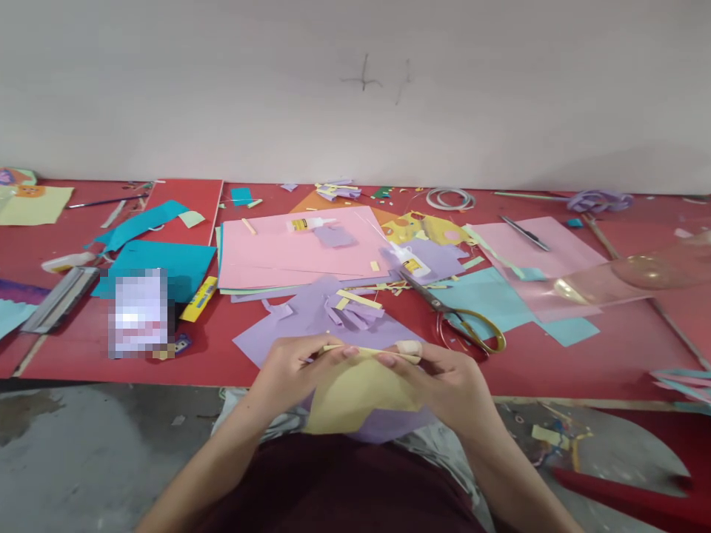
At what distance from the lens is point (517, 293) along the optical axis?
0.475 meters

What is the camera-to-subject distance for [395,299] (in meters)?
0.418

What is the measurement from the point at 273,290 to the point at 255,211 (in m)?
0.249

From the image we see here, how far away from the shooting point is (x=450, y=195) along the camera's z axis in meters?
0.599

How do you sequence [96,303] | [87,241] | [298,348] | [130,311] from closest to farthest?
1. [298,348]
2. [130,311]
3. [96,303]
4. [87,241]

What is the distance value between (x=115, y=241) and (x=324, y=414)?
519 millimetres

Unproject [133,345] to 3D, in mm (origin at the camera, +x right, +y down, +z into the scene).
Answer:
(-315, 153, 279)

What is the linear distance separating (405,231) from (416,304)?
0.202 metres

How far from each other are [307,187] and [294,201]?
0.064 m

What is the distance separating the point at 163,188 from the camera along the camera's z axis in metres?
0.450

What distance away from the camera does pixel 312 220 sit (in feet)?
1.479

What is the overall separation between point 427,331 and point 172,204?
23.14 inches

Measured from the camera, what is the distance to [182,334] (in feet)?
1.026

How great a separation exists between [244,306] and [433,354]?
0.912 feet

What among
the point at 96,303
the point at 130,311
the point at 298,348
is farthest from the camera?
the point at 96,303

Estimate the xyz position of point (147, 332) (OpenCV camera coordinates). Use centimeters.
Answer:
(-29.6, 12.8, 28.2)

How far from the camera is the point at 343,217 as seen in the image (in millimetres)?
491

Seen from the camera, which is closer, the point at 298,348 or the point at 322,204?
the point at 298,348

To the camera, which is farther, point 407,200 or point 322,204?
point 407,200

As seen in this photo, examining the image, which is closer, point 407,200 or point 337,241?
point 337,241

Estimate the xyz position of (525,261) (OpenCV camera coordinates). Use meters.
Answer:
(0.313, -0.014, 0.517)

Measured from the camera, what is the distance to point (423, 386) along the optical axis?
22.4cm

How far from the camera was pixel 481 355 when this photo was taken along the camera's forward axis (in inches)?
15.32
